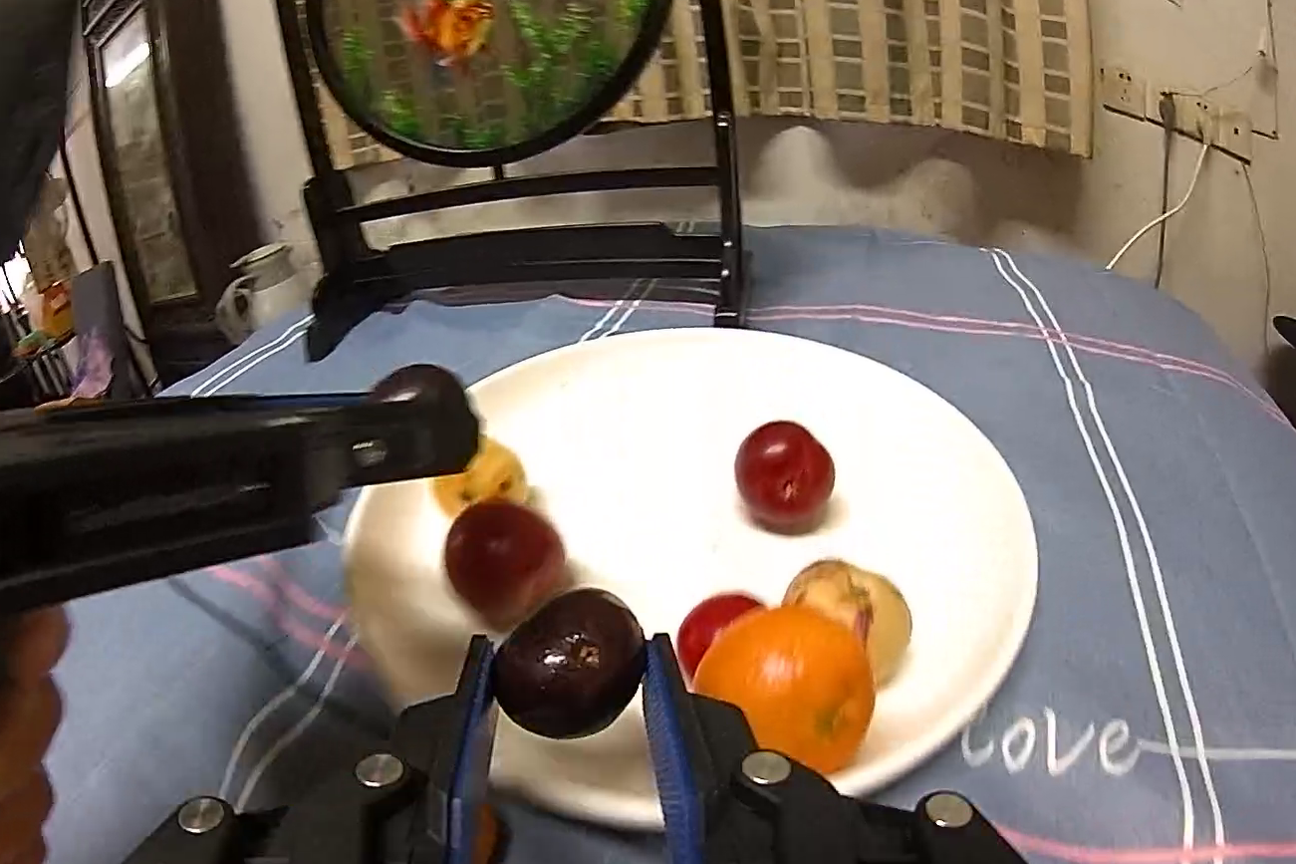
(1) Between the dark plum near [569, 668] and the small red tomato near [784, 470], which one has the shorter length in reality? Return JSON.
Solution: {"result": "dark plum"}
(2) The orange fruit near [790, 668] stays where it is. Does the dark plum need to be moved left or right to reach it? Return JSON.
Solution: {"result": "right"}
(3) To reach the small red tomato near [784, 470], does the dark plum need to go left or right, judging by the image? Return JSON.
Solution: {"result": "right"}
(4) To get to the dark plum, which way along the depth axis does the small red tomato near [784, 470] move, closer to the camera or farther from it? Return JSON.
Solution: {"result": "closer"}
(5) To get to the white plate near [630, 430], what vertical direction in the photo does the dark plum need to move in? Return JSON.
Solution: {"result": "up"}
